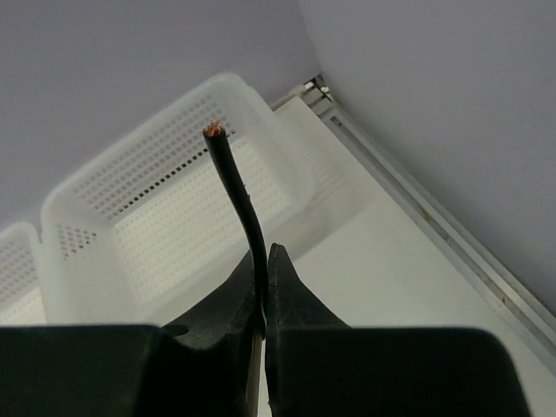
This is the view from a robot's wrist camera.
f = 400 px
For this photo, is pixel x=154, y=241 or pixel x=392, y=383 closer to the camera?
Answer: Pixel x=392, y=383 is closer.
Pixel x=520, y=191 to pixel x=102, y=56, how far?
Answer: 47.3 centimetres
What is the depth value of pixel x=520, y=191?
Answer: Somewhere near 34.8 centimetres.
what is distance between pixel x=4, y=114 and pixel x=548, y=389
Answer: 65.6 centimetres
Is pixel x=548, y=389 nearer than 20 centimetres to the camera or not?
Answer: Nope.
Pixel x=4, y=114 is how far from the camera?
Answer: 46.4 centimetres.
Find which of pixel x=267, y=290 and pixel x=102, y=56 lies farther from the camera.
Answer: Pixel x=102, y=56, by depth.
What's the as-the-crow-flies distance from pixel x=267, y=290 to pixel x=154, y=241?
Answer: About 53.7 centimetres, straight-line.
